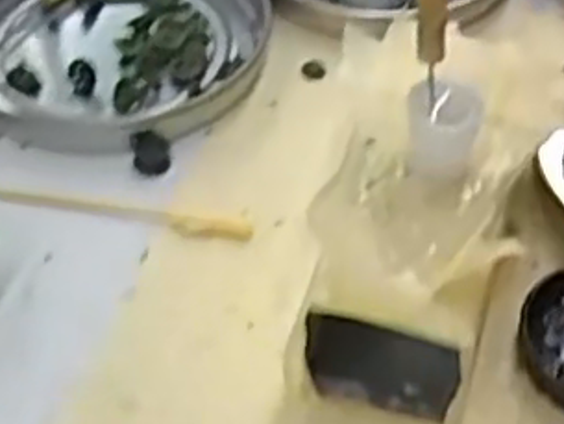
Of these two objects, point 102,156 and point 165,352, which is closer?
point 165,352

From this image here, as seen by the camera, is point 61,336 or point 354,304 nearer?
point 354,304

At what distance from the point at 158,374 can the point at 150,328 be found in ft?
0.037

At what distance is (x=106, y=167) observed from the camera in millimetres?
251

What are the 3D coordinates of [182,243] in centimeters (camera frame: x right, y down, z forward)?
(-2.1, 0.7, 23.5)

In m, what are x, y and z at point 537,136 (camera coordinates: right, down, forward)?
(0.050, -0.015, 0.212)

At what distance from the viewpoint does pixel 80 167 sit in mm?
252

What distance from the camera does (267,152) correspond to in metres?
0.257

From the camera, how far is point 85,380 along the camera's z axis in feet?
0.704

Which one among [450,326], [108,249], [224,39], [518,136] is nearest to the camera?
[450,326]

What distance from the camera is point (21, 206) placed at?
242 mm

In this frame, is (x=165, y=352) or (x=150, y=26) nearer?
(x=165, y=352)

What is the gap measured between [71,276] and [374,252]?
0.073 metres

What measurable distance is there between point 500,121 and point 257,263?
59mm

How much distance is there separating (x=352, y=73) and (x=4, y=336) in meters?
0.088

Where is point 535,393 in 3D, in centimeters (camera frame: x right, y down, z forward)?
(4.9, 3.5, 21.0)

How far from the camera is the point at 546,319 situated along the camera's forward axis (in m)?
0.221

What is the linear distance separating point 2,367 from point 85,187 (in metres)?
0.048

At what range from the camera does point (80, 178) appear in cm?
25.0

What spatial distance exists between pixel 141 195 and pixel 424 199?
0.235 ft

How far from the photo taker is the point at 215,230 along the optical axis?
0.237 m

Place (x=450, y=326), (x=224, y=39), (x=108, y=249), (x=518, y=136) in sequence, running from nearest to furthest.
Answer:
1. (x=450, y=326)
2. (x=518, y=136)
3. (x=108, y=249)
4. (x=224, y=39)

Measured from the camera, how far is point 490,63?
22.7 centimetres
